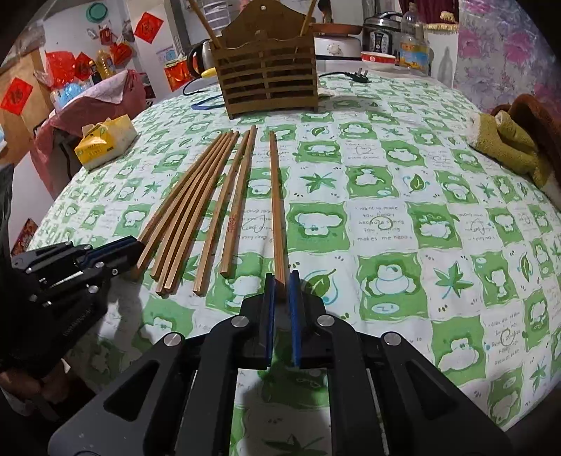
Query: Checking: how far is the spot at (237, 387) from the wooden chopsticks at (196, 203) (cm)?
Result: The estimated distance from the wooden chopsticks at (196, 203) to the spot at (237, 387) is 15.1 cm.
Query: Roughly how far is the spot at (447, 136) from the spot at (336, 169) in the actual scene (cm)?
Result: A straight line from the spot at (447, 136) to the spot at (336, 169) would be 19.2 cm long.
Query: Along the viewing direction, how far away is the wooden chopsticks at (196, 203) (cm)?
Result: From the viewpoint of this photo, the wooden chopsticks at (196, 203) is 18.3 cm away.
